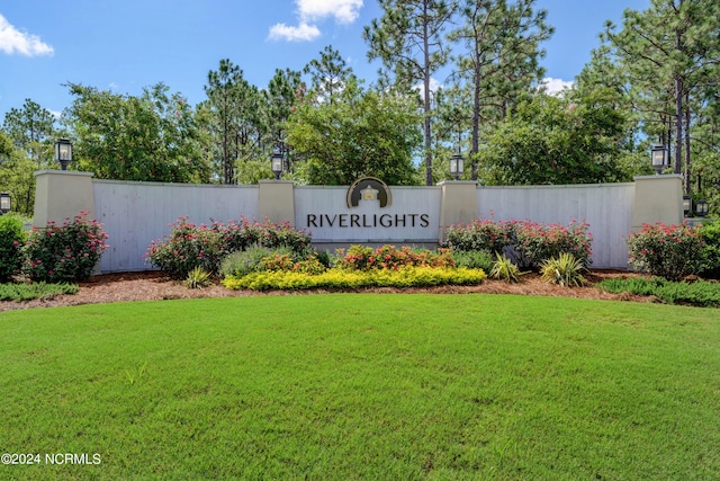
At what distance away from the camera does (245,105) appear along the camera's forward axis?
24359mm

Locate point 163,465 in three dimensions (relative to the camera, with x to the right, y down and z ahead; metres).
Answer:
(-1.07, 1.22, 2.20)

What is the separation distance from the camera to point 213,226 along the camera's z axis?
8727 millimetres

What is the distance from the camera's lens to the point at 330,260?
8.24 m

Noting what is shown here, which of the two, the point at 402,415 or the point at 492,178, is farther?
the point at 492,178

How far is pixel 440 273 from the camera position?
23.3 feet

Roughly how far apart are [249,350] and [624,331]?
392 centimetres

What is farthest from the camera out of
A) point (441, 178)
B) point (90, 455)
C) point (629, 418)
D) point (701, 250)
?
point (441, 178)

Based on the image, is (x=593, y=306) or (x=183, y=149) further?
(x=183, y=149)

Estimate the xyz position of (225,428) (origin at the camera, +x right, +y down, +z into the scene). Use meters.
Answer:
(-0.83, 1.16, 2.49)

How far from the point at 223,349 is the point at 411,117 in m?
11.1

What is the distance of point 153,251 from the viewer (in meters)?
7.80

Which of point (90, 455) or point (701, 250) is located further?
point (701, 250)

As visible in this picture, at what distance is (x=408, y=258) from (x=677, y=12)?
51.7 feet

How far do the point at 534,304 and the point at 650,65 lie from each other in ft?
52.1

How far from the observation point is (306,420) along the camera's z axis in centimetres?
259

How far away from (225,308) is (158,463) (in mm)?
3051

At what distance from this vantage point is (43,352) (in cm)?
352

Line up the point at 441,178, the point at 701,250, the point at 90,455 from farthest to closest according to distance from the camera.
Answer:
the point at 441,178
the point at 701,250
the point at 90,455

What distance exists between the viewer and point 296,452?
91.1 inches

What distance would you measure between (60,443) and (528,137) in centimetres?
1369

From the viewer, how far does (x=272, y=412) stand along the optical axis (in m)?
2.65

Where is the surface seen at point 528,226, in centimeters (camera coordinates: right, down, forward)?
(358, -29, 859)
